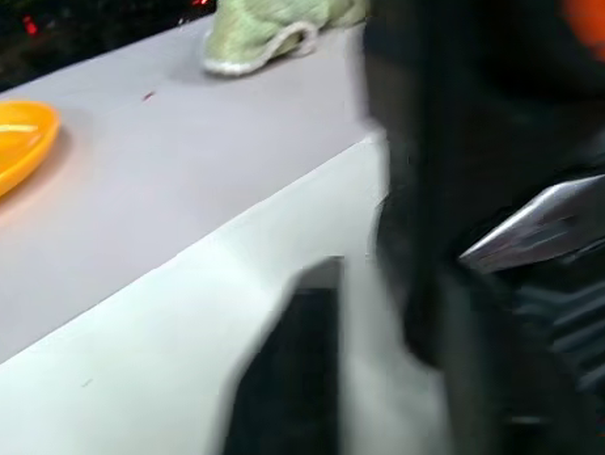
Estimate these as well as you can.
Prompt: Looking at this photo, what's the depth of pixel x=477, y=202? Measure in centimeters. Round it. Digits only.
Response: 8

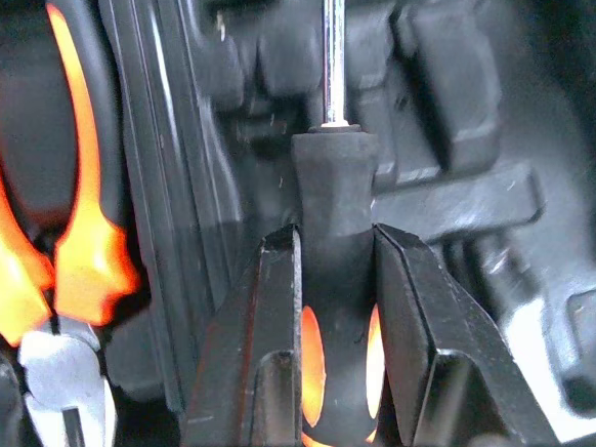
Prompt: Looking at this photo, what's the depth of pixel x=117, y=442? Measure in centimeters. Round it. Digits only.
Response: 11

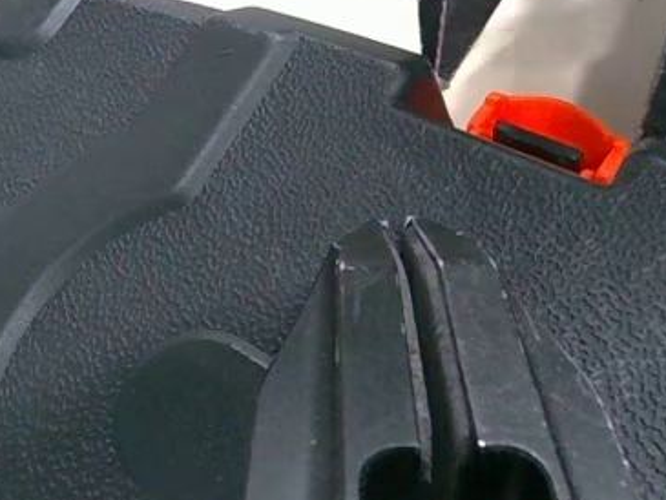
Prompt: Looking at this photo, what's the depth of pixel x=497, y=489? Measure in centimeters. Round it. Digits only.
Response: 6

